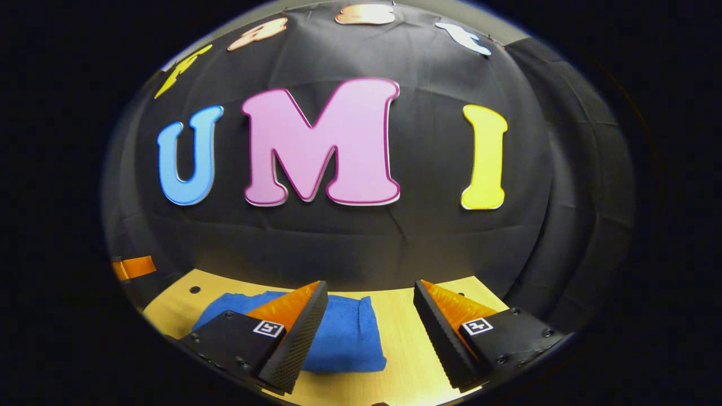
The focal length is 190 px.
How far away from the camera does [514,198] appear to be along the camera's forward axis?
1.323 feet

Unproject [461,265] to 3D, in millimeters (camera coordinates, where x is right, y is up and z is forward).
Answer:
(303, -203, 467)

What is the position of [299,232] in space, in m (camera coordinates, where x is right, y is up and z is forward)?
(-0.148, -0.067, 0.402)

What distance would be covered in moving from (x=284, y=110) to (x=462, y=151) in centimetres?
41.4

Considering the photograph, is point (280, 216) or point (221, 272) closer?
point (280, 216)

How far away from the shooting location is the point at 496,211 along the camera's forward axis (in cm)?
41.1

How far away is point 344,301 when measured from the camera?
43.6cm

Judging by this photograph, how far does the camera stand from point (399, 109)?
1.061 ft

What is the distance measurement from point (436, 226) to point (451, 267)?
0.590 feet

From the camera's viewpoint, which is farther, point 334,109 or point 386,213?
point 386,213

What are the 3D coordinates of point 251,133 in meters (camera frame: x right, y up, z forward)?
(-0.248, 0.189, 0.317)

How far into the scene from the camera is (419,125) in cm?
33.6

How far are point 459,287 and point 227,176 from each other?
0.76 meters

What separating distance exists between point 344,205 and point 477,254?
0.43m

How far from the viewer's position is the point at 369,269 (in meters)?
0.45

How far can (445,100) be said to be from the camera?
31.8cm

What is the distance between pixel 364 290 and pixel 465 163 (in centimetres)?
47.3

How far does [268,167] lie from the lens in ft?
1.14

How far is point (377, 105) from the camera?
315 mm

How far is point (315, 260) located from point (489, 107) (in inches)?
26.23
